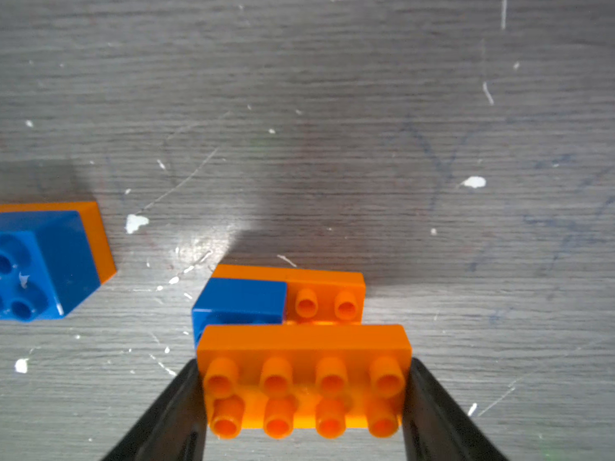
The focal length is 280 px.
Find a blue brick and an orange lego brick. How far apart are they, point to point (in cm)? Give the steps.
Blue brick: pixel (233, 301), depth ≈ 9.9 cm
Orange lego brick: pixel (305, 376), depth ≈ 8.2 cm
Difference across the image ≈ 3.0 cm
Depth difference = 9.9 - 8.2 = 1.7 cm
Distance = √(difference across the image² + depth difference²) = √(3.0² + 1.7²) = 3.4 cm
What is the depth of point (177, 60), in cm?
9.5
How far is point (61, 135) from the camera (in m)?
0.105
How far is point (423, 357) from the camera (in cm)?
13.1
